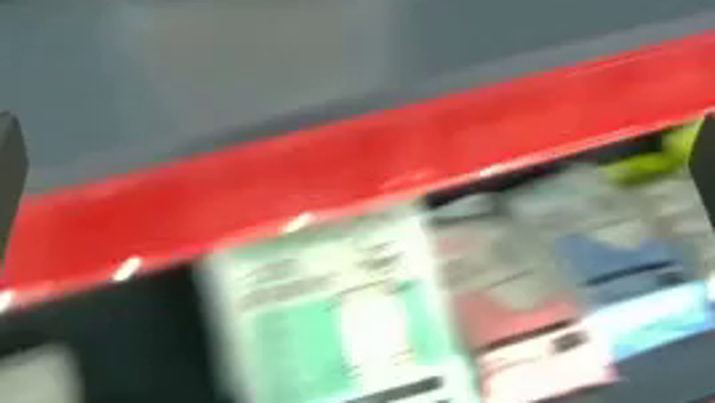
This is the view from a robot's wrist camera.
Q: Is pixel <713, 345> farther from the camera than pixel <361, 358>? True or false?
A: True
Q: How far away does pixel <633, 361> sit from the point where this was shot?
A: 31 inches
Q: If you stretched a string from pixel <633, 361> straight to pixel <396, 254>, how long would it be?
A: 9 inches
